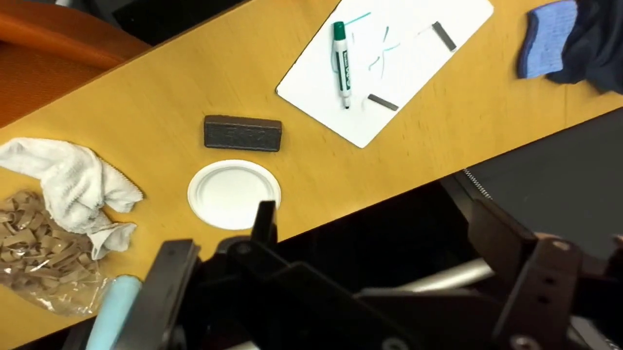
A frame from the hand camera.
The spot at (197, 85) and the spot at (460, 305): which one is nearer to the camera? spot at (460, 305)
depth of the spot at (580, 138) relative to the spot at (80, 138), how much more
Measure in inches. 8.5
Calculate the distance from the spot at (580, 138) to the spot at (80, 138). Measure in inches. 39.4
